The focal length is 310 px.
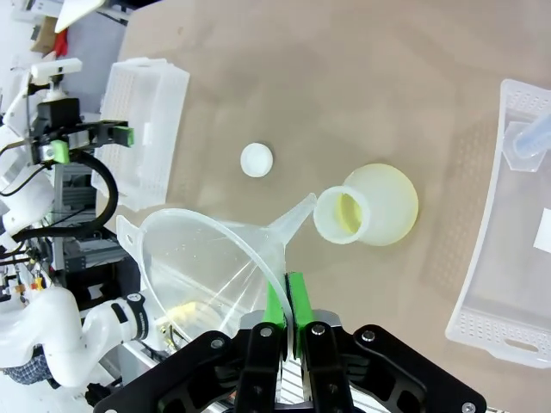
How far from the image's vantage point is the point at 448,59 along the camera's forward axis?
32.6 centimetres

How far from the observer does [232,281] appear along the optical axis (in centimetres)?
17.1

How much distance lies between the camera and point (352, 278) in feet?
1.374

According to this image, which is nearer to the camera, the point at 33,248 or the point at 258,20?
the point at 258,20

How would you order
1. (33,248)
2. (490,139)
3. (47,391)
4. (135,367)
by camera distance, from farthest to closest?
(47,391) → (33,248) → (135,367) → (490,139)

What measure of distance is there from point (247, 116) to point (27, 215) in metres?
0.426

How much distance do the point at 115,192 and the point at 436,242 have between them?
0.525 m

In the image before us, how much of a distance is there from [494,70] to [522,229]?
20.2 cm

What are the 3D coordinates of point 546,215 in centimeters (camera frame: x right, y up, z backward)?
(33.1, -0.7, -27.9)

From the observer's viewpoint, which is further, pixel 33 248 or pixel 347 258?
pixel 33 248

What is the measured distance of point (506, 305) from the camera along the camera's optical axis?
309 millimetres

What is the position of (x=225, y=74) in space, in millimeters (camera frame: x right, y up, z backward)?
(-91, 238, -504)

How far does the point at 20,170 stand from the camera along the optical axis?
1.265 ft

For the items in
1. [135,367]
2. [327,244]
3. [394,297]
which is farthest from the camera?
[135,367]

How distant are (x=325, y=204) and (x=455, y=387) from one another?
193 mm

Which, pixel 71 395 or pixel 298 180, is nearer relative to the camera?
pixel 298 180

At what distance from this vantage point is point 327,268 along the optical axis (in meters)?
0.437

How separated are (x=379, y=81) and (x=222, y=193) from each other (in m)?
0.309

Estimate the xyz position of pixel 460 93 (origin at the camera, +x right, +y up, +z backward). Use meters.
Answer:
(0.230, 0.147, -0.325)

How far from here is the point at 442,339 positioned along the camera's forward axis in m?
0.355

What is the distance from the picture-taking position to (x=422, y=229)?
36.5 centimetres

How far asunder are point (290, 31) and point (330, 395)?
492 millimetres

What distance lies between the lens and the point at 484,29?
11.51 inches
